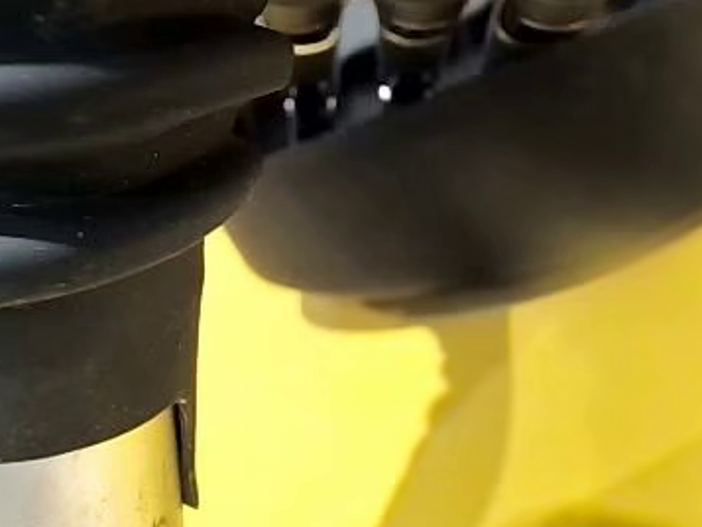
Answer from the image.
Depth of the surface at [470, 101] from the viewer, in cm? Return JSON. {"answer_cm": 12.3}
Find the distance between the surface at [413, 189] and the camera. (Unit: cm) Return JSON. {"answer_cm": 13.6}
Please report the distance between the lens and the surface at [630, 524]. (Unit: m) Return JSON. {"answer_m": 0.127}
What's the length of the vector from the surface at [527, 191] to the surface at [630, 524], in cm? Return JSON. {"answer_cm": 7.1}
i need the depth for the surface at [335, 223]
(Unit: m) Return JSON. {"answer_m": 0.147}
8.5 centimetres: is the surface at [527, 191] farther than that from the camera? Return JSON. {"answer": true}
